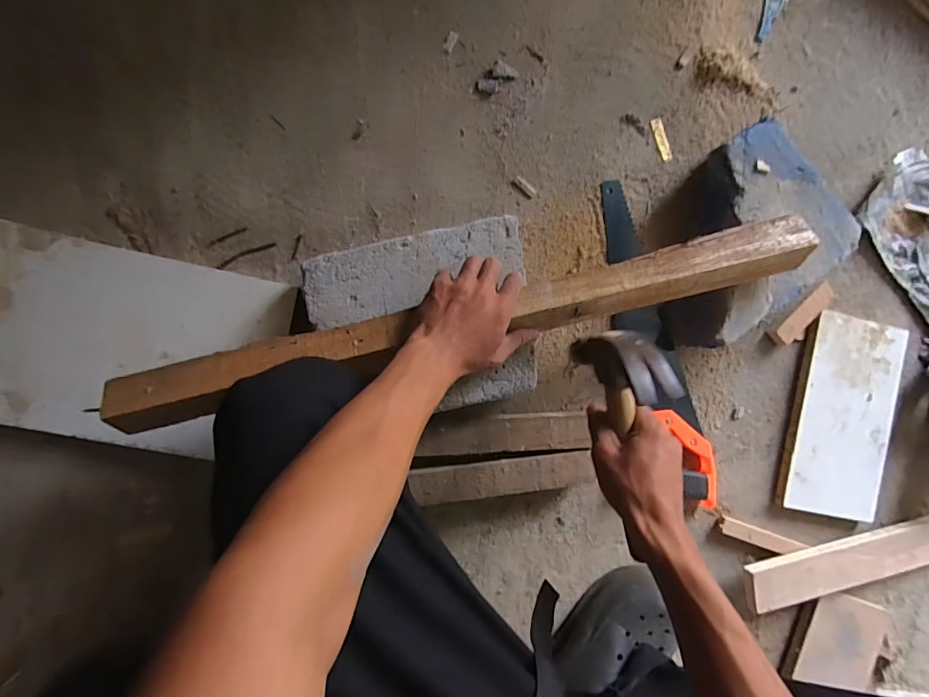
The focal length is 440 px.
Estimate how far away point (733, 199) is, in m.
0.52
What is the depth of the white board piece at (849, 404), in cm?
61.3
